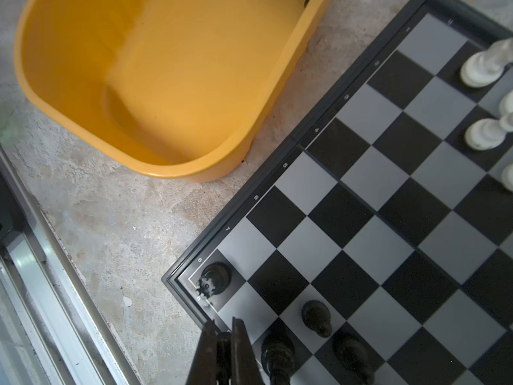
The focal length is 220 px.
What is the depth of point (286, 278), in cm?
13.6
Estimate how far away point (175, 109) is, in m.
0.182
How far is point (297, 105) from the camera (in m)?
0.167
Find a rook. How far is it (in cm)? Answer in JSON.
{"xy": [214, 279], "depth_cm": 13.0}
